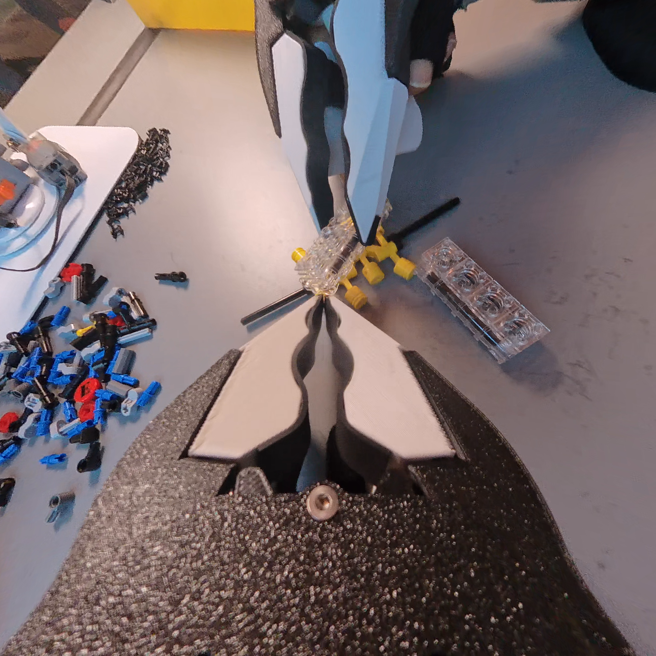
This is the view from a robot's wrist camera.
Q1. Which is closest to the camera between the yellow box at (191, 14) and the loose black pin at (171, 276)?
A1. The loose black pin, by the look of it.

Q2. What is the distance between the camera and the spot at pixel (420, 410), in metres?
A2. Roughly 0.075 metres.

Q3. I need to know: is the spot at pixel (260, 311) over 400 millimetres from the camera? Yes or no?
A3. no

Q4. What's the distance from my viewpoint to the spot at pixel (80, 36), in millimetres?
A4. Looks like 366 millimetres.

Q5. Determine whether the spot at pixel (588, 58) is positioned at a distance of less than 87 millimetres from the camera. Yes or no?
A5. no

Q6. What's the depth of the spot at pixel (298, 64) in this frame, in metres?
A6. 0.134 metres, roughly.

